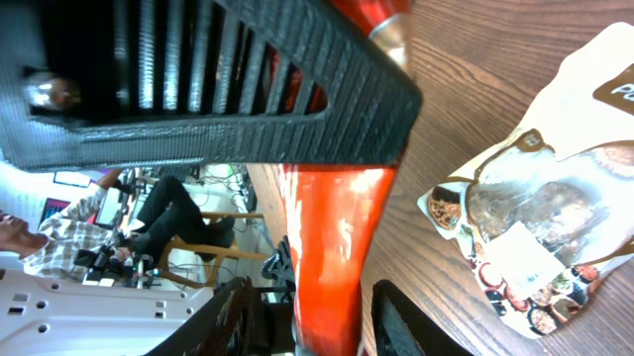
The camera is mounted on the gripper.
- closer to camera (pixel [323, 334] vs pixel [176, 208]): pixel [323, 334]
- camera-nearest of pixel [529, 193] and pixel [423, 175]: pixel [529, 193]
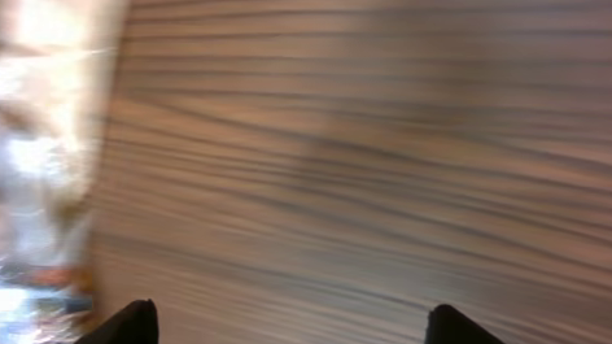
- closer to camera (pixel [47, 196] vs pixel [403, 11]): pixel [403, 11]
- camera-nearest of pixel [109, 75] and pixel [553, 34]: pixel [553, 34]
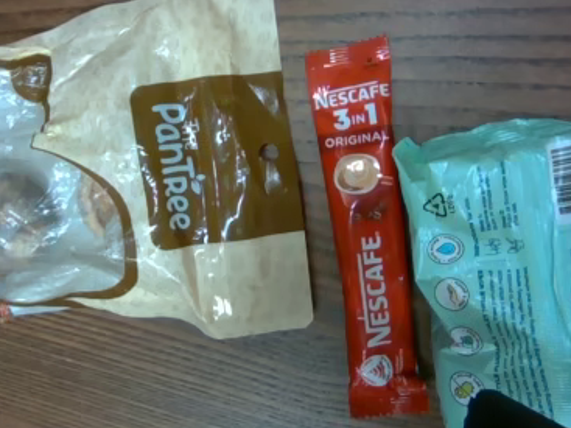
- camera-nearest of pixel [136, 419] and pixel [559, 235]: pixel [559, 235]
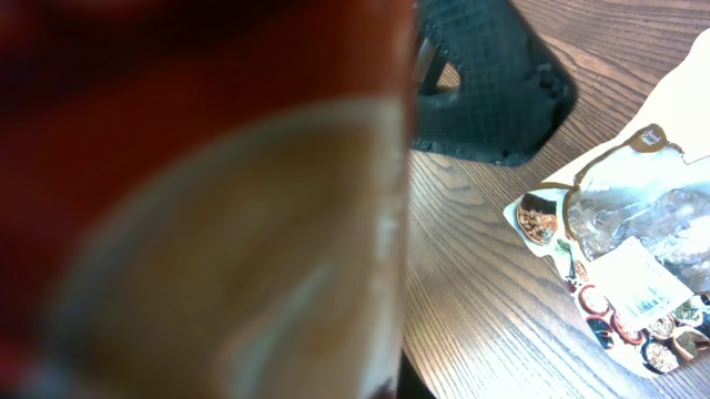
- camera-nearest of pixel [558, 379] and pixel [526, 253]: pixel [558, 379]
